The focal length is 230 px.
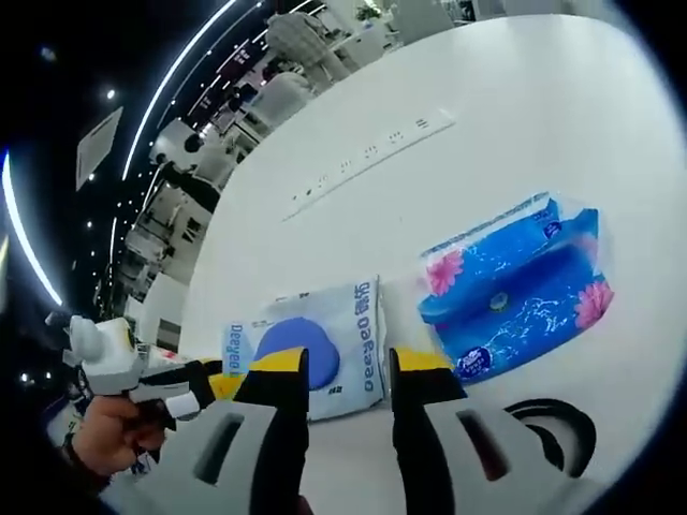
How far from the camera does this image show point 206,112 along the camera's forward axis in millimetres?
2360

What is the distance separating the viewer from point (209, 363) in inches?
8.76

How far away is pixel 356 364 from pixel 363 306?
4.6 centimetres

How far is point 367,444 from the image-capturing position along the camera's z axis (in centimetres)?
12.8

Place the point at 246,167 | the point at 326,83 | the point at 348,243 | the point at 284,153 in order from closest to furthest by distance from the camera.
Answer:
the point at 348,243 < the point at 284,153 < the point at 246,167 < the point at 326,83

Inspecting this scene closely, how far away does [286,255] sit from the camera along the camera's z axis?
301mm

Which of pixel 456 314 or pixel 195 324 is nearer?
pixel 456 314

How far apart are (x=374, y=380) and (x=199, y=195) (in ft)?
11.66

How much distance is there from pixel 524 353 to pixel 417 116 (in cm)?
31.9

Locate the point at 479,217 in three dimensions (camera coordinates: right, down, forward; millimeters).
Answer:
(109, -30, 164)

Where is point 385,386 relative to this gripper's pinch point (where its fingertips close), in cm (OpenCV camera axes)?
(1.7, 4.2, 1.6)

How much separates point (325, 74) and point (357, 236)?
2485 millimetres

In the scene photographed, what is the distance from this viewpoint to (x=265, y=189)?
1.566 ft

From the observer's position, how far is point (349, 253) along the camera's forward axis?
0.765 feet

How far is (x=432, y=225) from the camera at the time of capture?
18.9 cm

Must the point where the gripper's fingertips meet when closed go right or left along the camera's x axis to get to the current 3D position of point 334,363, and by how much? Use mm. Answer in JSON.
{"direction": "left", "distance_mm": 22}

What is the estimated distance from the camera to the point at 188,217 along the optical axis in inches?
156.13

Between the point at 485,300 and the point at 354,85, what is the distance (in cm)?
65.4

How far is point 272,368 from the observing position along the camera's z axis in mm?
86

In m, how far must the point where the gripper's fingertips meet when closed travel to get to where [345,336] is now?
0.05

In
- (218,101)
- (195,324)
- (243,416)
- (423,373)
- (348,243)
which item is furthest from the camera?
(218,101)

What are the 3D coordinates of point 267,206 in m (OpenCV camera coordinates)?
(-0.157, -0.092, 0.420)

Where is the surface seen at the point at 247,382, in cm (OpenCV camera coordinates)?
(-4.0, 5.2, 7.4)

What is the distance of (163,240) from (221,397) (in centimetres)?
620.0

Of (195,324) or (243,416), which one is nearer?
(243,416)

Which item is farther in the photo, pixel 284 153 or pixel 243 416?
pixel 284 153

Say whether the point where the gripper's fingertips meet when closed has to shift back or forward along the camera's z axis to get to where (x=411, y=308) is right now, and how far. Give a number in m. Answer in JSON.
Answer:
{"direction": "forward", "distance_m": 0.040}
